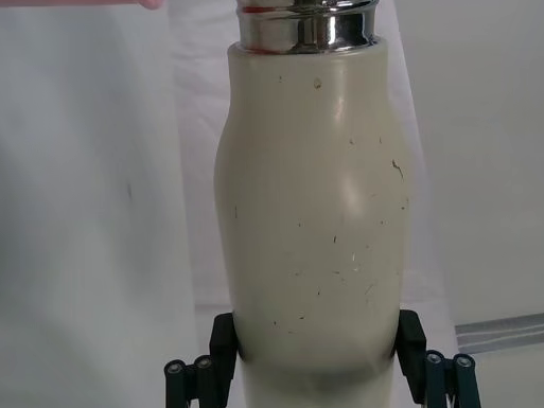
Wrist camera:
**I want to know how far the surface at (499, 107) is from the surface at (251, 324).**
66.0 cm.

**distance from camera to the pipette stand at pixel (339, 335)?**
Pipette stand not visible.

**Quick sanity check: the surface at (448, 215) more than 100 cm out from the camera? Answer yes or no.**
No.

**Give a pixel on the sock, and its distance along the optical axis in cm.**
Sock not found.

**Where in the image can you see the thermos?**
(312, 207)

